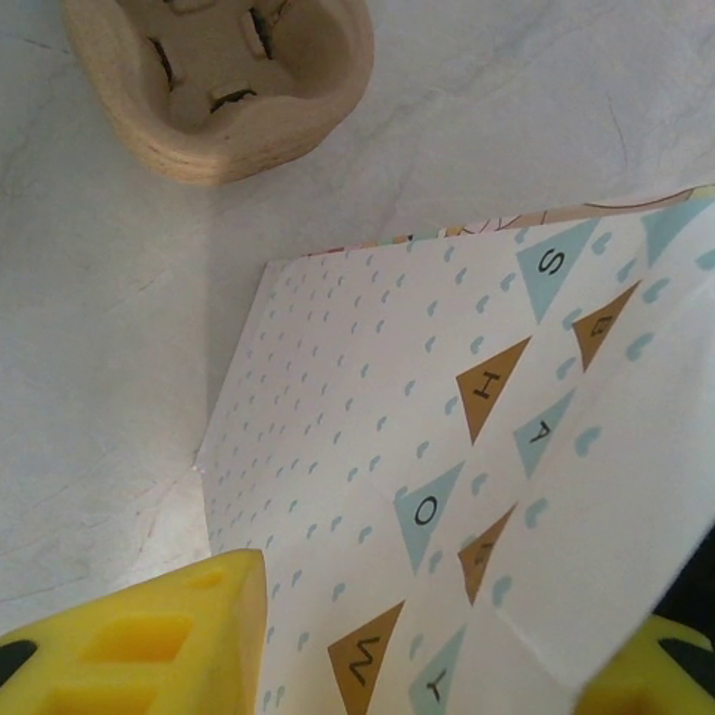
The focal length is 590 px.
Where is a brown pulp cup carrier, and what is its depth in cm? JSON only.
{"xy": [219, 90], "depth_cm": 24.7}
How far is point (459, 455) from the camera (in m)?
0.09
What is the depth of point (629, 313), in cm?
6.6
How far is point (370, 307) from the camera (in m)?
0.15
